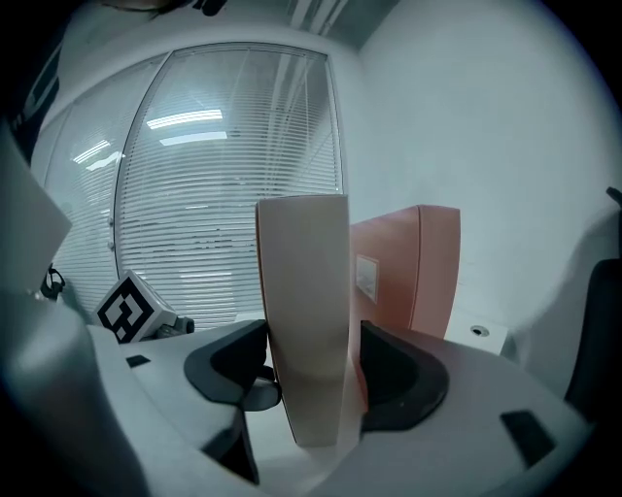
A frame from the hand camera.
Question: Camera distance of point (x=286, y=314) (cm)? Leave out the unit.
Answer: 7.9

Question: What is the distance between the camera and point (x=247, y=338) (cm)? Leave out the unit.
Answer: 6.4

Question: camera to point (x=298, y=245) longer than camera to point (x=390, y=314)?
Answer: no

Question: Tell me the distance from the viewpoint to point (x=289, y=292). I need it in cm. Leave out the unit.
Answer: 7.8

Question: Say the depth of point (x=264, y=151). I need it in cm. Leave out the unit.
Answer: 55.2

